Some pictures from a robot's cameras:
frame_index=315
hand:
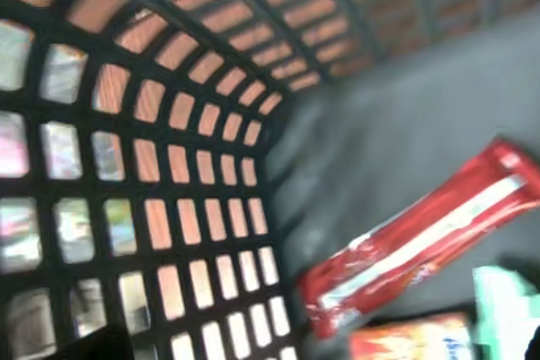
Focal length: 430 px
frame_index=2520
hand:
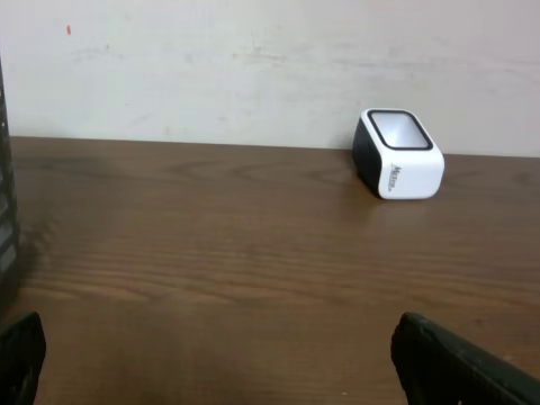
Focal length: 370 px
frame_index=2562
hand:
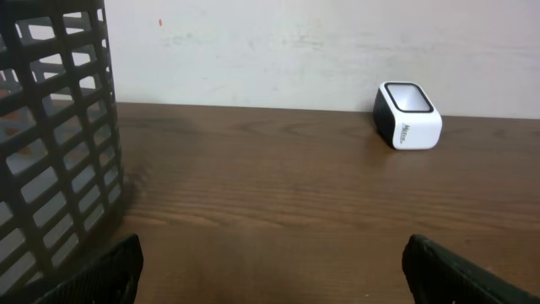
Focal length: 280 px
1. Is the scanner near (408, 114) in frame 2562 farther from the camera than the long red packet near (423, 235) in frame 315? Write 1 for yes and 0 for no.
1
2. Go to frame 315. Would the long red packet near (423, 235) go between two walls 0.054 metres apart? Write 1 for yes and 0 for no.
1
